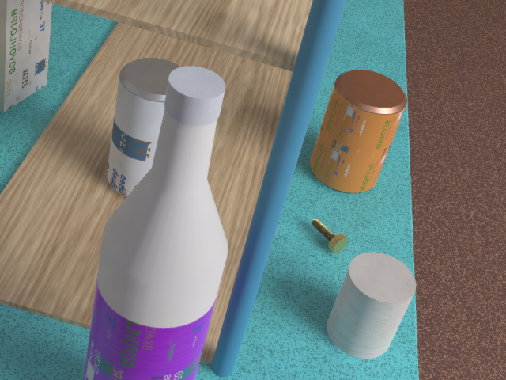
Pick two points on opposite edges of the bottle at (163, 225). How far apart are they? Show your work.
Physical span ≈ 6.9 cm
Endpoints: (108, 218), (224, 234)
Span in the image = √((224 − 108)² + (234 − 218)²) = 117 px
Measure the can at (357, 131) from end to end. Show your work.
Physical span ≈ 12.6 cm
Endpoints: (338, 191), (377, 73)
Span in the image = √((377 − 338)² + (191 − 73)²) = 124 px
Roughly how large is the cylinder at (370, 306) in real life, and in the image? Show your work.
Physical span ≈ 8.9 cm
Endpoints: (351, 354), (390, 257)
Span in the image = √((390 − 351)² + (354 − 257)²) = 105 px
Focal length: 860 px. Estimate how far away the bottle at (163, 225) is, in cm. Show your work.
Distance from the camera = focal length × physical span / span in the image = 860 × 6.9 / 117 = 50.7 cm
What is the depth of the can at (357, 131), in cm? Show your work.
Distance from the camera = focal length × physical span / span in the image = 860 × 12.6 / 124 = 87.4 cm
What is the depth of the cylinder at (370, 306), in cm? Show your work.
Distance from the camera = focal length × physical span / span in the image = 860 × 8.9 / 105 = 72.9 cm
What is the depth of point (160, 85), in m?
0.751
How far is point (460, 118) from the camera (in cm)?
237.0
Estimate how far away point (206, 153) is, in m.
0.468
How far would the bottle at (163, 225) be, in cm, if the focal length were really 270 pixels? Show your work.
Distance from the camera = focal length × physical span / span in the image = 270 × 6.9 / 117 = 15.9 cm
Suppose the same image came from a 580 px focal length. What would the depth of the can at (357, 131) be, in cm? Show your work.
Distance from the camera = focal length × physical span / span in the image = 580 × 12.6 / 124 = 58.9 cm
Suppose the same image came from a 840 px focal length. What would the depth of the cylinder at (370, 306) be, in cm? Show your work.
Distance from the camera = focal length × physical span / span in the image = 840 × 8.9 / 105 = 71.2 cm
